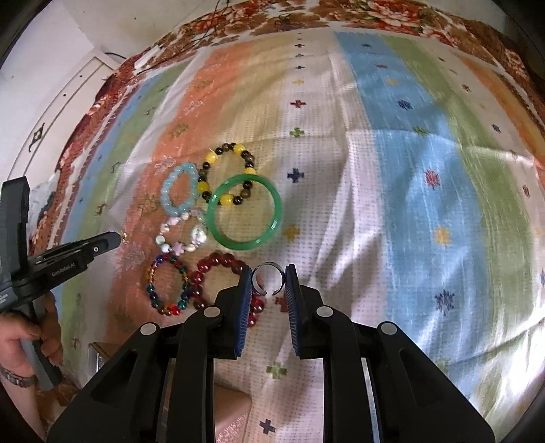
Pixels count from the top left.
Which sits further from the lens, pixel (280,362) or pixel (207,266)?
Pixel (207,266) is the farther one.
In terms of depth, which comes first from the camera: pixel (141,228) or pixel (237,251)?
The closer one is pixel (237,251).
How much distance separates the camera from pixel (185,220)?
Its depth is about 21.4 cm.
